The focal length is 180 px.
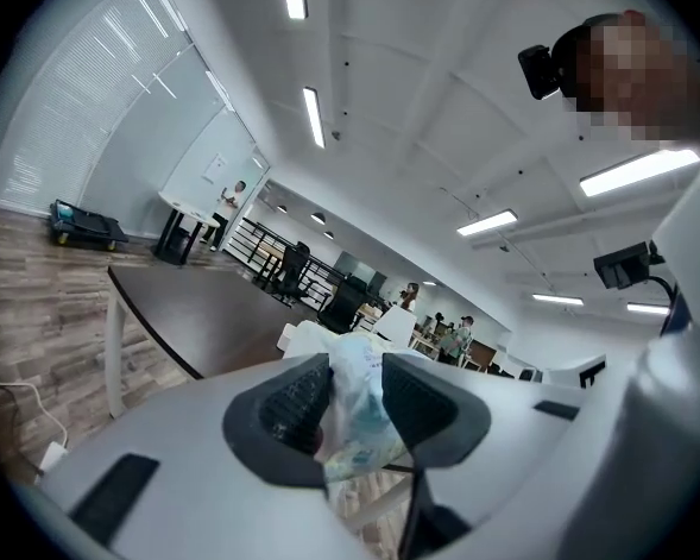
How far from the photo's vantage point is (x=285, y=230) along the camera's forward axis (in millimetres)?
5685

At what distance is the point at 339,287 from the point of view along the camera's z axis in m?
2.792

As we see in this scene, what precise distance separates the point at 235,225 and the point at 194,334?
426.3cm

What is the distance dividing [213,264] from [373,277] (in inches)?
174.89

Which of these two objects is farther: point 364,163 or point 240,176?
point 364,163

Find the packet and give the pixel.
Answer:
(360, 403)

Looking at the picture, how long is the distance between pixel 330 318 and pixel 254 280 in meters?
1.922

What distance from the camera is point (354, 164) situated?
12.624ft

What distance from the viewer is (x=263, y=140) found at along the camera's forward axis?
109.92 inches

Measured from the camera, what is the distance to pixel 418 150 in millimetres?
2656

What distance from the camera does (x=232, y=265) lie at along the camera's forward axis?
339.6 cm

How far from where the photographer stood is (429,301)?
541.0cm

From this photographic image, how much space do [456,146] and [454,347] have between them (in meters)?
3.625

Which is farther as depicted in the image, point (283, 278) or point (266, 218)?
point (266, 218)

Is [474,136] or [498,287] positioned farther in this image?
[498,287]

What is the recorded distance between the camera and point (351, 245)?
567.6cm

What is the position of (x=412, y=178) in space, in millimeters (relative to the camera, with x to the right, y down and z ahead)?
(1324, -2130, 3315)

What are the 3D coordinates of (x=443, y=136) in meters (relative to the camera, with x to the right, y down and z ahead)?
(1.479, -2.269, 2.125)
